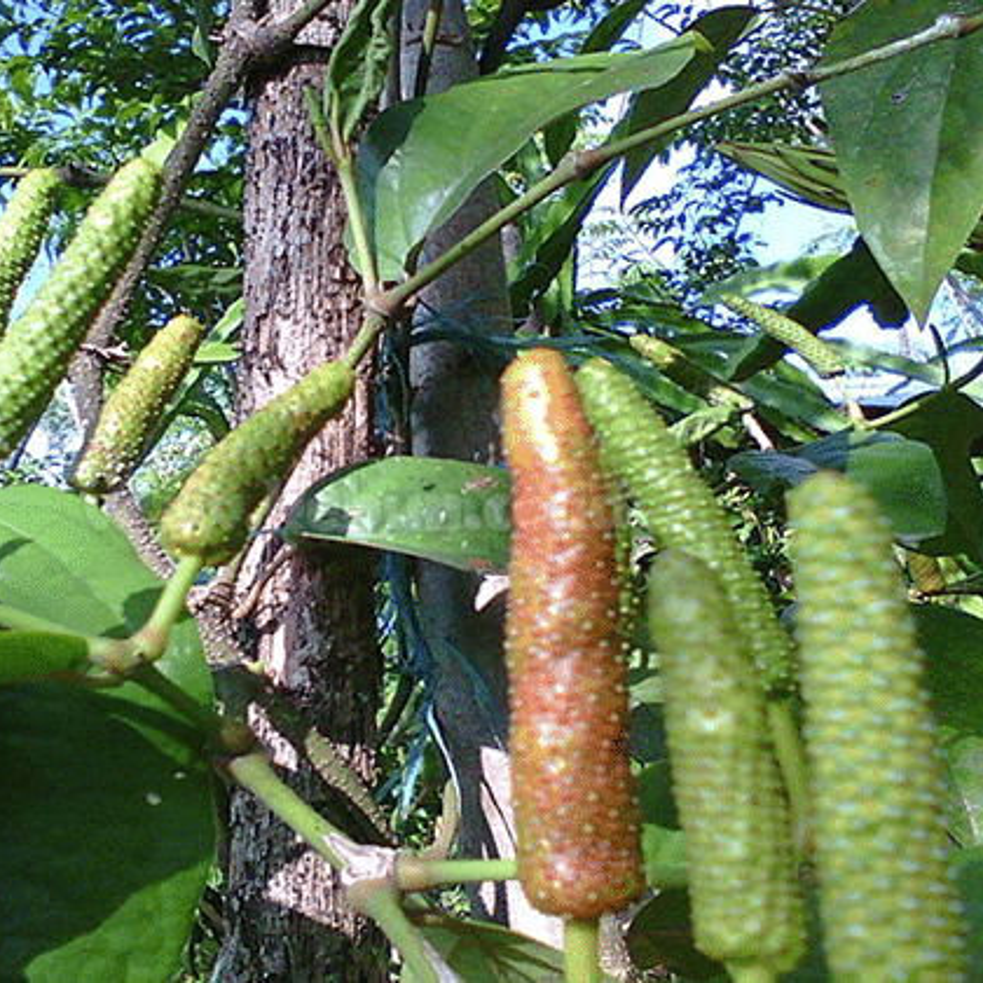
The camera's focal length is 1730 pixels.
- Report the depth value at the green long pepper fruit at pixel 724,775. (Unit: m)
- approx. 0.153 m
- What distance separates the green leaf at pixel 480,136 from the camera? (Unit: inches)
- approx. 11.4 in
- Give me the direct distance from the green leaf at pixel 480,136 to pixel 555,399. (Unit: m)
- approx. 0.130 m
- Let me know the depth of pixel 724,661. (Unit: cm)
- approx. 15.3 cm
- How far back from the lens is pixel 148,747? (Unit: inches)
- approx. 8.3 in
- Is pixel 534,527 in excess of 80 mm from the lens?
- yes
